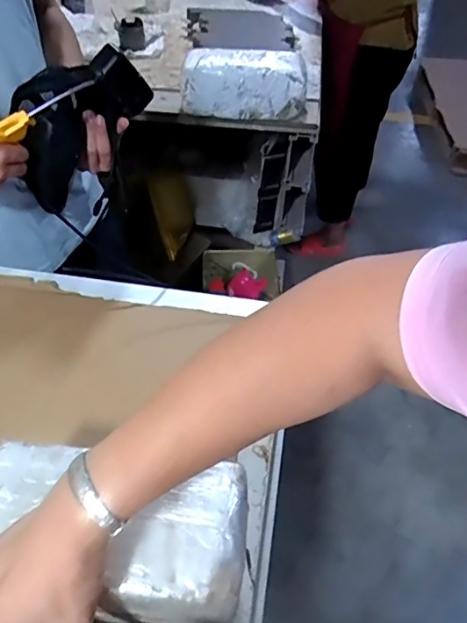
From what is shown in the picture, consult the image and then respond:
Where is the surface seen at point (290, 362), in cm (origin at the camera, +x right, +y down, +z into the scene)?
(3.2, 2.9, 28.5)

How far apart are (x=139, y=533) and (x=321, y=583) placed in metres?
1.154

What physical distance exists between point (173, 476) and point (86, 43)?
4.330 ft

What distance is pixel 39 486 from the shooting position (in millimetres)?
378

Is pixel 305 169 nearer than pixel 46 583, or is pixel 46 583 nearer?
pixel 46 583

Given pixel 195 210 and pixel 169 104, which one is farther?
pixel 195 210

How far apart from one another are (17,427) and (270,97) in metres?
0.783

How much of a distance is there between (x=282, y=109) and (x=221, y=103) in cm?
12.4

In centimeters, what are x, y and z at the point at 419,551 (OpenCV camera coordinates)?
(49.0, 63.4, 131.9)

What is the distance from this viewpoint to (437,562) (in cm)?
130.7

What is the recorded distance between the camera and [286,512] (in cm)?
136.4

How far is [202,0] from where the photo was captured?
5.369 ft

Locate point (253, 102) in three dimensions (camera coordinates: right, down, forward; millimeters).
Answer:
(40, -424, 1011)

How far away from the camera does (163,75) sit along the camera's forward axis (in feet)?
3.815

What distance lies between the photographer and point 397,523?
1333 mm

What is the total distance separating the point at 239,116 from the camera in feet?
3.396

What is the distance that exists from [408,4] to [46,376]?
155.0 cm

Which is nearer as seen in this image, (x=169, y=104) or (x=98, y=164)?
(x=98, y=164)

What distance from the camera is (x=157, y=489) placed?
0.296 m

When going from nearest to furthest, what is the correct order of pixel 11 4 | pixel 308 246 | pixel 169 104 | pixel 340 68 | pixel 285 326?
1. pixel 285 326
2. pixel 11 4
3. pixel 169 104
4. pixel 340 68
5. pixel 308 246

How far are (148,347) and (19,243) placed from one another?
0.324 meters

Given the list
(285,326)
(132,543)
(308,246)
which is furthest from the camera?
(308,246)

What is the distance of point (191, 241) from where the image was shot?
174.2cm
